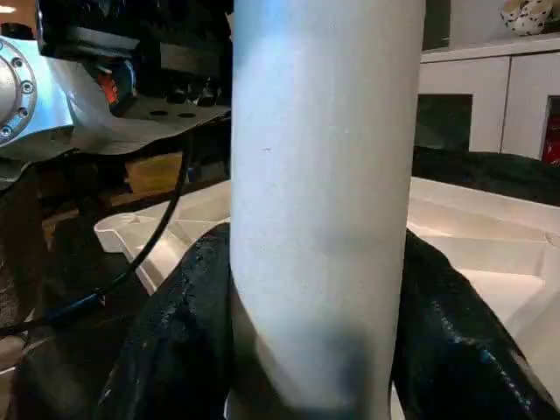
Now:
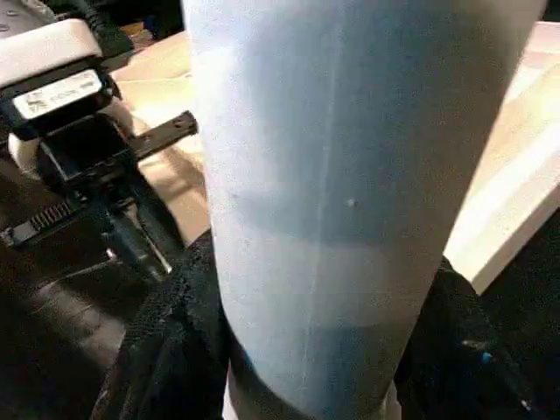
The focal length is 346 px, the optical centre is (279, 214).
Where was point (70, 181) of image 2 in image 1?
hidden
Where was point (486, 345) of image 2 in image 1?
on the gripper
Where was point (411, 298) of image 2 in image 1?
on the gripper
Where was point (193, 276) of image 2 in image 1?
on the gripper
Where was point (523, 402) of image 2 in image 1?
on the gripper
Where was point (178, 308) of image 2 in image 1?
on the gripper
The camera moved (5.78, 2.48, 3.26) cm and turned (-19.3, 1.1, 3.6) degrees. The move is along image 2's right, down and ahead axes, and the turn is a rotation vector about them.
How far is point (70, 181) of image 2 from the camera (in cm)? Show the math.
In image 1: hidden, so can't triangulate
Depth ≈ 20.7 cm
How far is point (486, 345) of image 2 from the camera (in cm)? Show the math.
In image 1: it moves with the camera, so can't triangulate
Depth ≈ 6.1 cm
